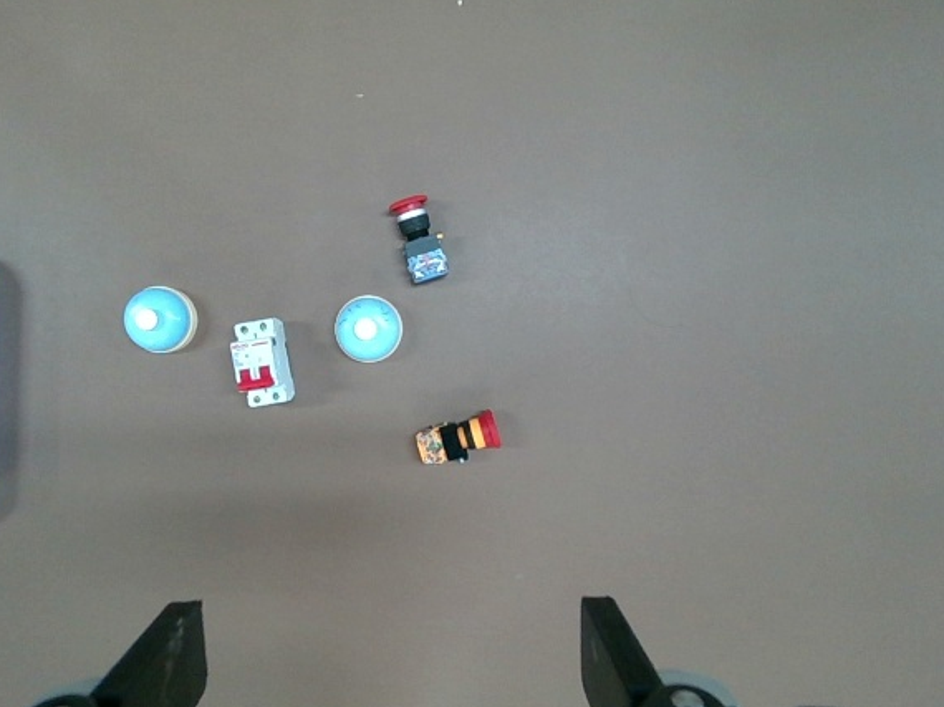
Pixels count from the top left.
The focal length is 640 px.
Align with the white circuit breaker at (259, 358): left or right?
left
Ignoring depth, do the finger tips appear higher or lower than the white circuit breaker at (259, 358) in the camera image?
lower
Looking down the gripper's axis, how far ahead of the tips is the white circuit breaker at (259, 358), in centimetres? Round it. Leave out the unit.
40
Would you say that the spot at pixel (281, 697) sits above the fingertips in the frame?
no
